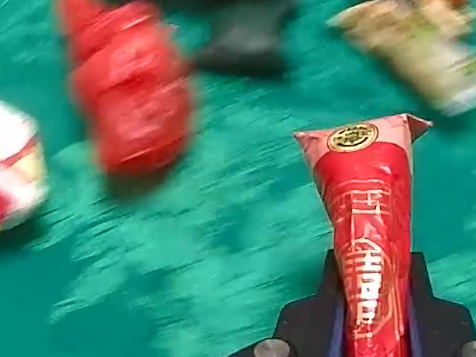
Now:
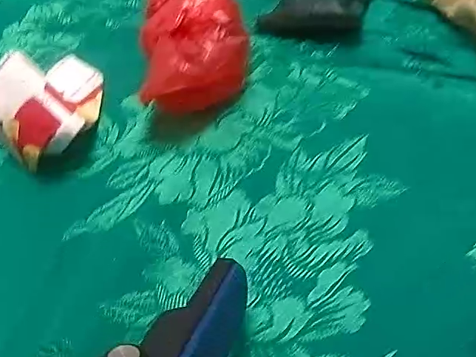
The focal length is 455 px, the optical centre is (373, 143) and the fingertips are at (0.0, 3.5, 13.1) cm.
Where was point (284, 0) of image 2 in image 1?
[212, 34]
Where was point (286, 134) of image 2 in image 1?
[243, 186]
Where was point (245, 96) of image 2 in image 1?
[193, 147]
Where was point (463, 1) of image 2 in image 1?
[383, 37]
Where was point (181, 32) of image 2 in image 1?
[130, 84]
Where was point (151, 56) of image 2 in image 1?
[96, 109]
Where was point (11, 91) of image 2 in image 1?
out of view
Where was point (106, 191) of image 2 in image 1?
[75, 263]
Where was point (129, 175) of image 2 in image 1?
[96, 243]
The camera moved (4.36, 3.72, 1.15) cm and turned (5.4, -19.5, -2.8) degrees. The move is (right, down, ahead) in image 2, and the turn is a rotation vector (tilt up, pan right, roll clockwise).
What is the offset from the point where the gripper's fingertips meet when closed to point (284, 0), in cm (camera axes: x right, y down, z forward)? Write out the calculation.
Match in image 1: (212, 34)
Lens distortion: large, but it has little effect on this depth
Without the rotation = (212, 34) rotated by (-5.4, 19.5, 2.8) degrees = (378, 80)
Shift in x = 378 - 284 = 94 px
Pixels from centre = 378 - 373 = 5 px
Depth = (focal length * move right - pixels from centre * move ahead) / shift = (455 * 4.36 - 5 * 1.15) / 94 = (1983.8 - 5.75) / 94 = 1978.05 / 94 = 21.0 cm
Right of the camera: about -4.3 cm
Down from the camera: about -6.9 cm
From the fingertips = (right, down, depth) - fingertips = (-4.3, -6.9, 21.0) - (0.0, 3.5, 13.1) = (-4.3, -10.4, 7.9) cm
Between the fingers? no
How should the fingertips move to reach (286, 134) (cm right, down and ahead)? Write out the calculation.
Match in image 1: (243, 186)
Lens distortion: small
Without the rotation = (243, 186) rotated by (-5.4, 19.5, 2.8) degrees = (398, 225)
Shift in x = 398 - 286 = 112 px
Pixels from centre = 398 - 373 = 25 px
Depth = (focal length * move right - pixels from centre * move ahead) / shift = (455 * 4.36 - 25 * 1.15) / 112 = (1983.8 - 28.75) / 112 = 1955.05 / 112 = 17.5 cm
Right of the camera = (x - centre x) * depth / focal length = (286 - 373) * 17.5 / 455 = -3.3 cm
Down from the camera = (y - centre y) * depth / focal length = (134 - 143) * 17.5 / 455 = -0.3 cm
From the fingertips = (right, down, depth) - fingertips = (-3.3, -0.3, 17.5) - (0.0, 3.5, 13.1) = (-3.3, -3.8, 4.4) cm
Between the fingers? no
